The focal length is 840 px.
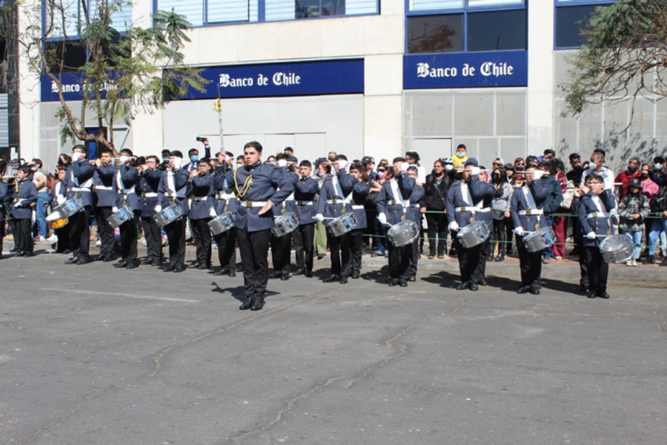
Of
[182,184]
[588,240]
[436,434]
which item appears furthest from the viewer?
[182,184]

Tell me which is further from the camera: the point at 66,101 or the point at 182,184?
the point at 66,101

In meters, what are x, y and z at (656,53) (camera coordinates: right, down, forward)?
(5.95, -3.11, 15.48)

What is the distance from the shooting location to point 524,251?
11.9 m

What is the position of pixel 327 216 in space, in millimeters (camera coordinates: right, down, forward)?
(-87, -87, 13141)

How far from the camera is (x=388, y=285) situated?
12.5 meters

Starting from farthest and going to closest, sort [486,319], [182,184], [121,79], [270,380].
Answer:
[121,79]
[182,184]
[486,319]
[270,380]

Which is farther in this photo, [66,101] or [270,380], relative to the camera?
[66,101]

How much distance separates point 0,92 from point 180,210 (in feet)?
52.2

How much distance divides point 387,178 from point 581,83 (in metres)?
6.68

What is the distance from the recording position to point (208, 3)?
77.4 ft

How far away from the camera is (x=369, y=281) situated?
1296cm

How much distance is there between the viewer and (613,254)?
1109cm

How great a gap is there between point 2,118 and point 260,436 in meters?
24.0

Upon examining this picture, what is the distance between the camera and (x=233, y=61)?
23250 millimetres

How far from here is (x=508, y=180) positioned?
15383mm

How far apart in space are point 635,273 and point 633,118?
8065 mm

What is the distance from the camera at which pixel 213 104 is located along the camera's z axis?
2350 centimetres

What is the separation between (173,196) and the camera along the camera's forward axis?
14.1 metres

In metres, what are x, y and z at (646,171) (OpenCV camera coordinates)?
(5.46, -0.88, 14.68)

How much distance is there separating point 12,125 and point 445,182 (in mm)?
16964

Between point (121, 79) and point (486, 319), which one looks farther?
point (121, 79)

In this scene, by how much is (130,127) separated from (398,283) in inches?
553
